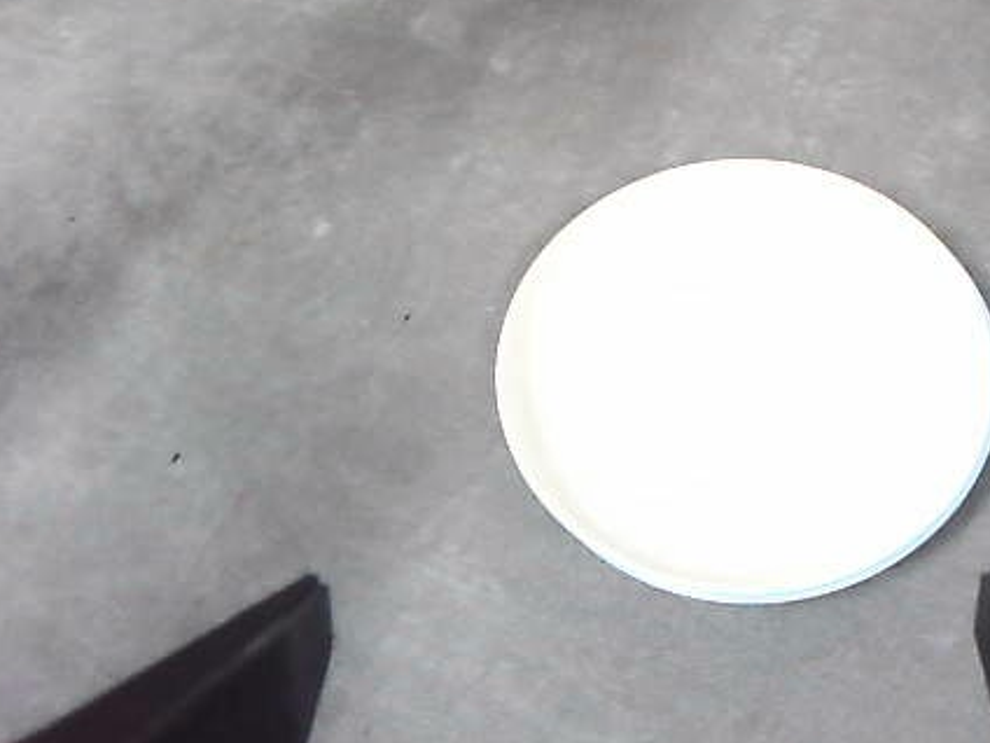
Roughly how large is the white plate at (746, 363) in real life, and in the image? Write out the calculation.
Real span: about 20.2 cm
Opposite edges: (585, 542), (912, 215)
Span in pixels = sqrt((912 - 585)^2 + (542 - 215)^2) = 462 px
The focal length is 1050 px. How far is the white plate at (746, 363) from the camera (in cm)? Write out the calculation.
Depth = focal length * real span / span in pixels = 1050 * 20.2 / 462 = 45.9 cm
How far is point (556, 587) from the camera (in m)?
0.43
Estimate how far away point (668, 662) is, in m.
0.40
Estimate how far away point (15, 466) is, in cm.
49.7
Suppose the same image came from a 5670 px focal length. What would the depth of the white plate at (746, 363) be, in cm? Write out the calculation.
Depth = focal length * real span / span in pixels = 5670 * 20.2 / 462 = 247.9 cm
